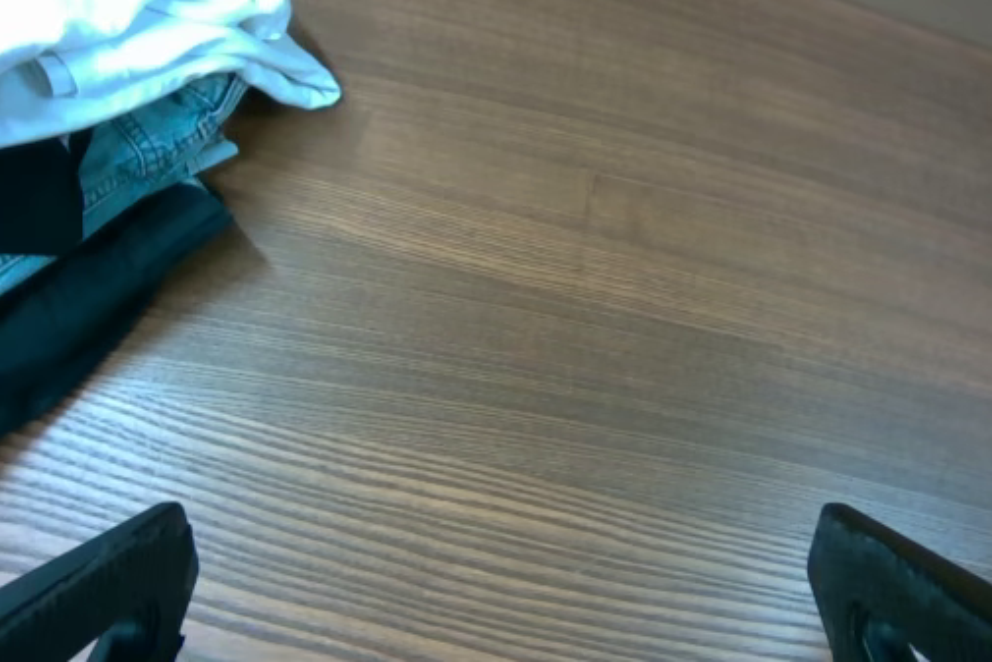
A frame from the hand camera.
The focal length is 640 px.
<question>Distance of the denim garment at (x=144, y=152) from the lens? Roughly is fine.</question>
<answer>It's 327 millimeters away.</answer>
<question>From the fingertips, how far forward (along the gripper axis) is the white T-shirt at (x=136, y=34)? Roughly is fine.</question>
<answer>I'd say 257 millimeters.</answer>
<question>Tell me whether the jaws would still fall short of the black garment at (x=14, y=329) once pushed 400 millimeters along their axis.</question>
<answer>No</answer>
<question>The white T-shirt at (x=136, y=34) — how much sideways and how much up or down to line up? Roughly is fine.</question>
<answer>I'd say 177 millimeters to the left and 58 millimeters up.</answer>
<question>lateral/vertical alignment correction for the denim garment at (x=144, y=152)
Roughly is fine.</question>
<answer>Shift it 188 millimeters to the left and 1 millimeter up.</answer>
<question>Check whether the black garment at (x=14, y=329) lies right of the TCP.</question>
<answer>No</answer>
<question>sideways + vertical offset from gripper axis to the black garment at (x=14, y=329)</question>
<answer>The in-plane displacement from the gripper axis to the black garment at (x=14, y=329) amounts to 237 millimeters to the left and 69 millimeters down.</answer>
